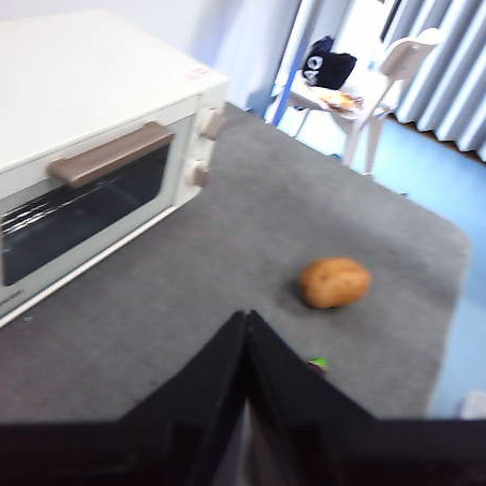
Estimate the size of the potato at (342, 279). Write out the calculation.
Actual size ≈ 9.6 cm
Edge pixels: (301, 286), (372, 275)
Size in the image = √((372 - 301)² + (286 - 275)²) = 72 px
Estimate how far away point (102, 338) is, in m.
0.497
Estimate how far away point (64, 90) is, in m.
0.440
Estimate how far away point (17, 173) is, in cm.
35.9
